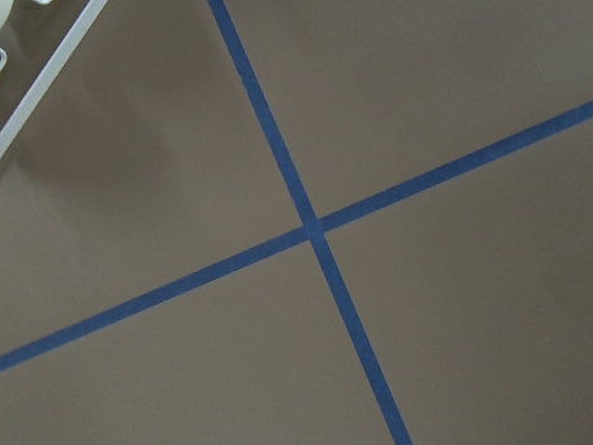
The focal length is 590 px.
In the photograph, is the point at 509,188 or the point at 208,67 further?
the point at 208,67

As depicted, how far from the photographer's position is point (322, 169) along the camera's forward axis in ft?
1.231

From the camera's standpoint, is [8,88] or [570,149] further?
[8,88]

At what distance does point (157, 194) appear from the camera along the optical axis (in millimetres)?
393

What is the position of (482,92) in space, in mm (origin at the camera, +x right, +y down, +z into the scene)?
(116, -81, 361)

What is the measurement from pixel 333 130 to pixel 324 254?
0.079 m

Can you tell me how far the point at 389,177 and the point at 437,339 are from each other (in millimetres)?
105

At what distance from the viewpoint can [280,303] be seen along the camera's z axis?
377 mm

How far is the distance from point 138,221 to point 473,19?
0.831 ft

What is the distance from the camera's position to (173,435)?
38.5 cm

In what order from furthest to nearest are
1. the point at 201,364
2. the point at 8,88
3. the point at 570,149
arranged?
1. the point at 8,88
2. the point at 201,364
3. the point at 570,149

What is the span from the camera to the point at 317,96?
37.7 centimetres

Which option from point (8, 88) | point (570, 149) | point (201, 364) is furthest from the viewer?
point (8, 88)

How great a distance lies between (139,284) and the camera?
0.392 meters

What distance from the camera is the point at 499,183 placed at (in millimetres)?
358

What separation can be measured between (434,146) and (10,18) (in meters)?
0.306

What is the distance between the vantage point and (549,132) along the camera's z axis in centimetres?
35.4

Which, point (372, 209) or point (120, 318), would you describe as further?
point (120, 318)

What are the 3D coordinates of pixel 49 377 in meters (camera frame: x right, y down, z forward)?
(-0.165, 0.104, 0.400)

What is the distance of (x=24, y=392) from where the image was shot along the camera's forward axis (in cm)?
40.2

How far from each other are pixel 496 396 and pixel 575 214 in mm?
120

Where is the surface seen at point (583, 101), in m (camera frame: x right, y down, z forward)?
(0.175, -0.074, 0.351)

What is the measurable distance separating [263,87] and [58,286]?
0.630ft
